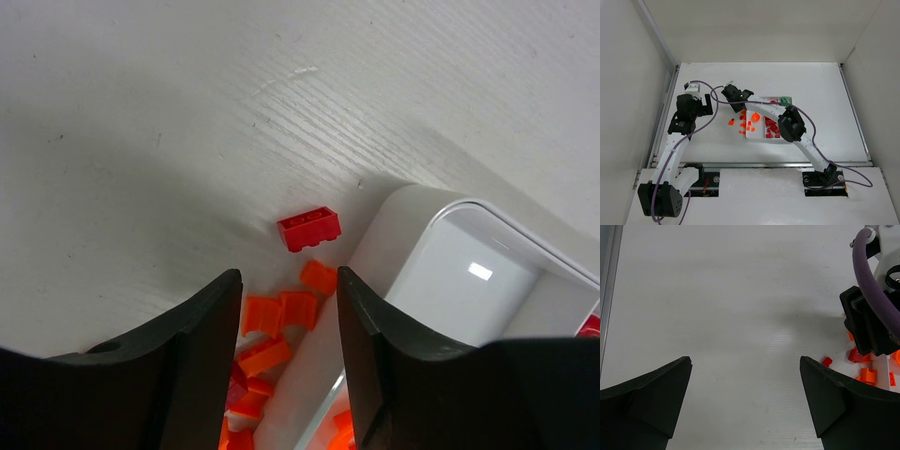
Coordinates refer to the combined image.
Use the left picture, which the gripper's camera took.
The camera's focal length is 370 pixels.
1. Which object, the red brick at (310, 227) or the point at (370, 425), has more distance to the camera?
the red brick at (310, 227)
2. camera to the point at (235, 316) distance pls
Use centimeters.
It's roughly 12.4cm from the lens.
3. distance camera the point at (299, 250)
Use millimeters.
I'd say 163mm.
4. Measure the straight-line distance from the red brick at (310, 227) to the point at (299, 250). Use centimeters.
roughly 1.1cm
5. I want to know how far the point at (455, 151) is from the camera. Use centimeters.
Around 17.7cm.
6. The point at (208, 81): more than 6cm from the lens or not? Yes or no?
Yes.
